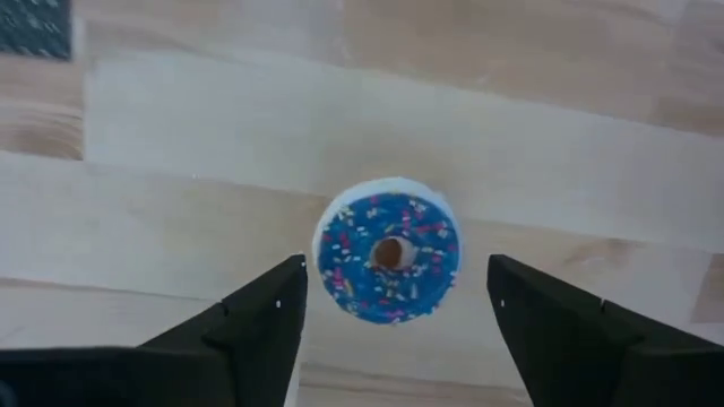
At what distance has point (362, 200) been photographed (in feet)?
0.353

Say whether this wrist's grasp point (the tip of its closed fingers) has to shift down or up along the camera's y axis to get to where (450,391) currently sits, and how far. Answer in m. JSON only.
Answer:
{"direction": "down", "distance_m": 0.056}

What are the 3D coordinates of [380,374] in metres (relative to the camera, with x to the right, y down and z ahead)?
(0.007, 0.066, 0.143)

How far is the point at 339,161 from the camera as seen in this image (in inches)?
4.93

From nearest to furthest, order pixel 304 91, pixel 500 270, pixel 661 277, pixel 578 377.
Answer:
1. pixel 578 377
2. pixel 500 270
3. pixel 304 91
4. pixel 661 277

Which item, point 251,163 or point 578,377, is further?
point 251,163

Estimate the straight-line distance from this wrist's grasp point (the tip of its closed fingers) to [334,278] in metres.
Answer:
0.020

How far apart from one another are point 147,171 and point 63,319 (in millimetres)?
62

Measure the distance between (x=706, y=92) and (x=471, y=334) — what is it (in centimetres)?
12.2

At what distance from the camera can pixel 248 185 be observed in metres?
0.125

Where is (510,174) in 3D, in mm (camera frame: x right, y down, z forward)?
(53, -11, 131)

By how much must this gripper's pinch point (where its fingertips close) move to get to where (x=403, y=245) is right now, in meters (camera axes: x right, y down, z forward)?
(0.002, -0.006, 0.003)

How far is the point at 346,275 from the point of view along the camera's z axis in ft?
0.366

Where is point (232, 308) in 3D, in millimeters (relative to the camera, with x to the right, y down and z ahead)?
(-26, 20, 72)

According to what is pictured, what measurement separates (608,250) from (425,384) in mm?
88

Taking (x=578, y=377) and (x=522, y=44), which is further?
(x=522, y=44)

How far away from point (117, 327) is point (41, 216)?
4.5cm

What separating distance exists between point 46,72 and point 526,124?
156 mm

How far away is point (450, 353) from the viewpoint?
0.472 feet

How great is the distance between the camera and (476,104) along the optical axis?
0.125m

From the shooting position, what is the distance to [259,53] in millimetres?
117

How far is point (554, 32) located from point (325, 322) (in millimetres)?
129

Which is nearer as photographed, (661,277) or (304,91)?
(304,91)

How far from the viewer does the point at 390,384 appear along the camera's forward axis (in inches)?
5.69

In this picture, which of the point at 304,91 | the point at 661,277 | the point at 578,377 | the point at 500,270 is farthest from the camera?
the point at 661,277

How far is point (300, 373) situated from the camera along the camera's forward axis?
0.140 m

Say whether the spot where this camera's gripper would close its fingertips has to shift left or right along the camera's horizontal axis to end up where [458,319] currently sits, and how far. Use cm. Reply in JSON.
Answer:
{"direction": "right", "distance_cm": 2.6}
